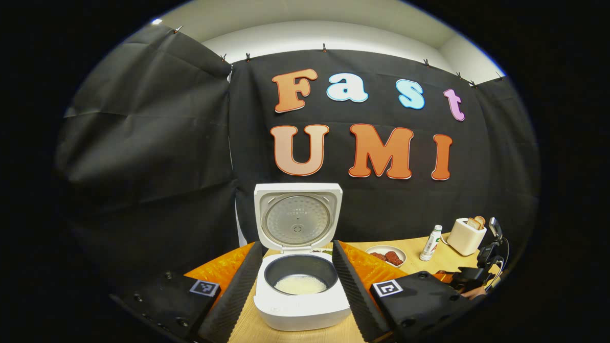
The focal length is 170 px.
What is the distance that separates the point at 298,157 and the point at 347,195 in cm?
34.5

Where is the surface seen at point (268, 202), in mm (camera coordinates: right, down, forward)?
(-93, 91, 407)

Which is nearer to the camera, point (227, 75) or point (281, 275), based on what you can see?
point (281, 275)

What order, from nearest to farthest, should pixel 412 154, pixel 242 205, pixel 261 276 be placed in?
pixel 261 276 → pixel 412 154 → pixel 242 205

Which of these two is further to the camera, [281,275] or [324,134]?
[324,134]

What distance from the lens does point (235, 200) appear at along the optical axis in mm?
979

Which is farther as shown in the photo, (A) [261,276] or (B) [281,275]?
(B) [281,275]

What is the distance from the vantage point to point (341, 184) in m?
0.835

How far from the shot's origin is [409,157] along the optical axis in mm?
754

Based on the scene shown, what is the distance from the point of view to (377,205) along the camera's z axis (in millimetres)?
803

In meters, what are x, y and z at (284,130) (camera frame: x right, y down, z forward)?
(-0.115, -0.264, 0.882)

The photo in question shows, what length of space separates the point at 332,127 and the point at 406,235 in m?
0.833

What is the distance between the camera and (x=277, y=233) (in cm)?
45.0

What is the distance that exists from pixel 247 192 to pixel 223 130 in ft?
1.529

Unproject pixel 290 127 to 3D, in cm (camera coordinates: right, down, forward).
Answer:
(-7.7, -28.0, 87.2)

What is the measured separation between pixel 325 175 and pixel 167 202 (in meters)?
0.766

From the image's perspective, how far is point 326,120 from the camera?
82.9 cm

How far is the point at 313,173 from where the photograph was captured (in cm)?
86.5

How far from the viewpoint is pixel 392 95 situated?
747 millimetres

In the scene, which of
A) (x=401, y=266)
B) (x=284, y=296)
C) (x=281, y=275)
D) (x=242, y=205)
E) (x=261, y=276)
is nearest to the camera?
(x=284, y=296)

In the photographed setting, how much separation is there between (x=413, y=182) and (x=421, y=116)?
1.432 feet

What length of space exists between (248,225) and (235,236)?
0.127 metres

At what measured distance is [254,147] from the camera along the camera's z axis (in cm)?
93.4
